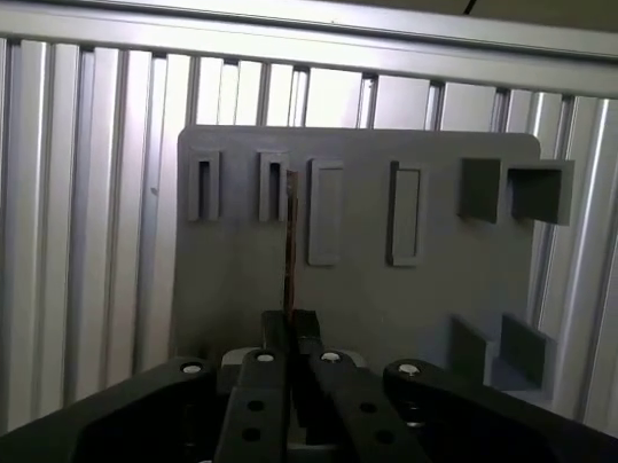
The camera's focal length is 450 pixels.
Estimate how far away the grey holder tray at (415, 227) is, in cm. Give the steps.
Physical size ~ 20.5 cm
Opposite edges: (178, 228), (528, 263)
Apparent size = sqrt((528 - 178)**2 + (263 - 228)**2) = 352 px
Depth = focal length * physical size / apparent size = 450 * 20.5 / 352 = 26.2 cm
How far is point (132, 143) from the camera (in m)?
0.254
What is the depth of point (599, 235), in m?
0.271
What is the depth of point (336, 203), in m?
0.247
